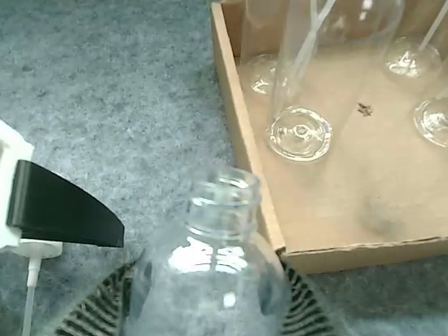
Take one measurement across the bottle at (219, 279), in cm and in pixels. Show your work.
Real size ≈ 4.6 cm
Opposite edges: (133, 279), (284, 279)
Size in pixels = 284 − 133 = 151 px
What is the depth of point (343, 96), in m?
0.226
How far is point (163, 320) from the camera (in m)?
0.103
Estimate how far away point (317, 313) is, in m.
0.095
